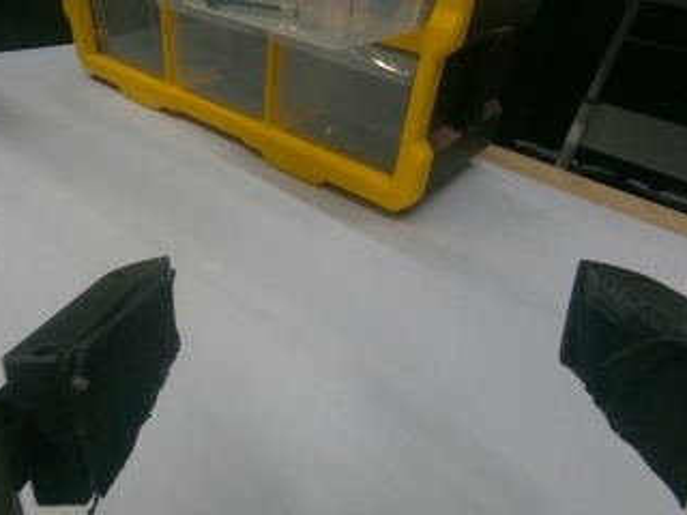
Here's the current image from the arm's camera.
Find how much deeper the surface at 258,234 is than the surface at 673,329 in this image.
A: 45 centimeters B: 6 centimeters C: 11 centimeters D: 23 centimeters
-> D
Please tell me the depth of the surface at 535,271 as seen from the camera.
A: 62 centimeters B: 30 centimeters
-> B
How far is the surface at 499,486 from where the picture was taken?
A: 18 centimeters B: 38 centimeters C: 9 centimeters D: 79 centimeters
-> A
